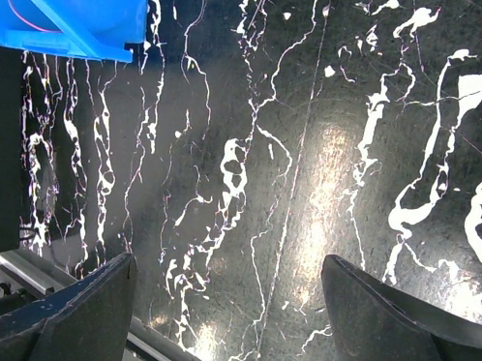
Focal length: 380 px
From the fingertips, the distance to the blue bin near (60, 15) comes to 21.4 cm.
